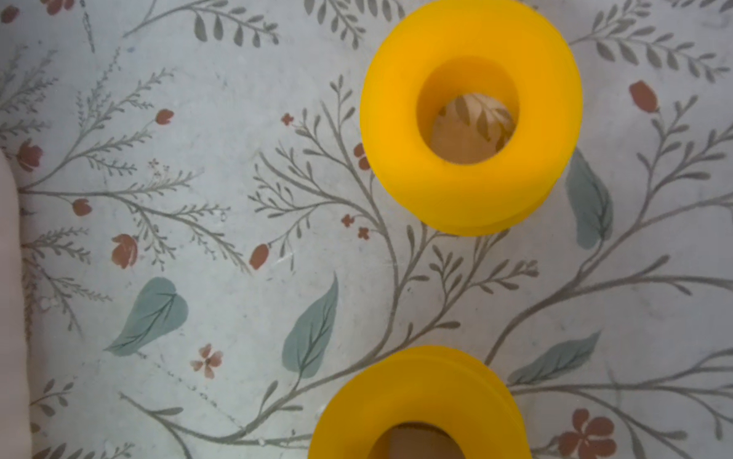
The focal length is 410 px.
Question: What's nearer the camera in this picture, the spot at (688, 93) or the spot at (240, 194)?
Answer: spot at (688, 93)

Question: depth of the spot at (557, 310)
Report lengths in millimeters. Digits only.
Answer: 116

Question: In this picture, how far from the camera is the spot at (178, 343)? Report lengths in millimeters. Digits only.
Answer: 155

